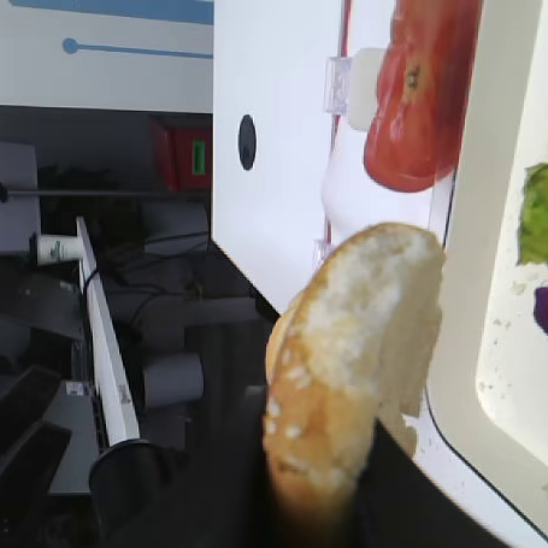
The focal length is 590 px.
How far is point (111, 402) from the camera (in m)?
0.88
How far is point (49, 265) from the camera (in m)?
1.49
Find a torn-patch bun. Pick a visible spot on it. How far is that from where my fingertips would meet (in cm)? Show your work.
Where the fingertips would meet: at (304, 433), depth ≈ 11.9 cm
Torn-patch bun: at (357, 336), depth ≈ 8.4 cm
Forward = object depth - fingertip depth = 8.4 - 11.9 = -3.5 cm
Right of the fingertips ≈ 0.8 cm
Down from the fingertips ≈ -2.4 cm
Distance = √(forward² + right² + down²) = √((-3.5)² + 0.8² + (-2.4)²) = 4.3 cm
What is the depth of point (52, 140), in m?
2.64
